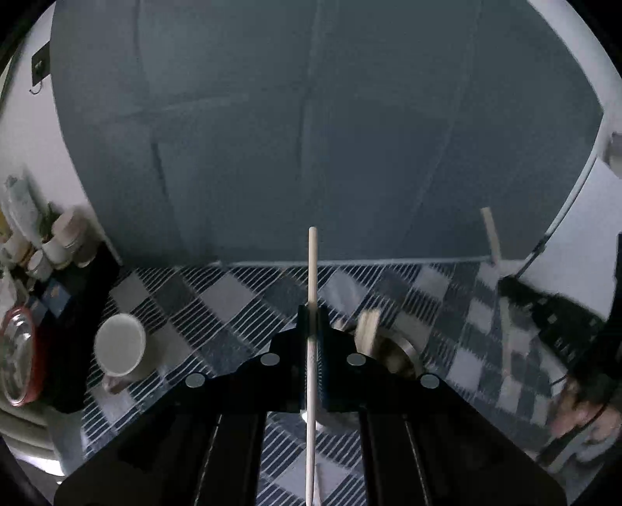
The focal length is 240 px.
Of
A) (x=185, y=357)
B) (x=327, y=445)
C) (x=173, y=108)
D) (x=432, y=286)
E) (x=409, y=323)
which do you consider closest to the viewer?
(x=173, y=108)

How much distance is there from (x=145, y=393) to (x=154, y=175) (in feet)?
1.107

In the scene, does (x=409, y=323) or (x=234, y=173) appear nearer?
(x=234, y=173)

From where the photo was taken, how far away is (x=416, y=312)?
1.405 feet

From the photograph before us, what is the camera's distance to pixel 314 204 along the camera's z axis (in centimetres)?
35.9

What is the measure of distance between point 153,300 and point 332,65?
0.467 metres

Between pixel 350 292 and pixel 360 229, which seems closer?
pixel 360 229

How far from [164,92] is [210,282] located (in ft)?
1.094

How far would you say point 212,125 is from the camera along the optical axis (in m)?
0.246

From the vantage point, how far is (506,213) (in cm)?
40.7

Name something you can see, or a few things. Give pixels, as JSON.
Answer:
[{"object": "pale chopstick", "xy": [311, 265]}]

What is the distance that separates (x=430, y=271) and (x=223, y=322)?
0.446 m

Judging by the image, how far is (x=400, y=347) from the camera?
22.0 cm

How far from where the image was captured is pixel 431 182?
340 mm

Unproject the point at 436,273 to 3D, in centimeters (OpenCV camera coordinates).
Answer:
(29.3, 4.5, 49.9)

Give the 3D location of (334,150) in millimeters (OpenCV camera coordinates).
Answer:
(32, -135, 291)

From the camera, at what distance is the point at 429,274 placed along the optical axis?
494mm

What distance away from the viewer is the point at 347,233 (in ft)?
1.376
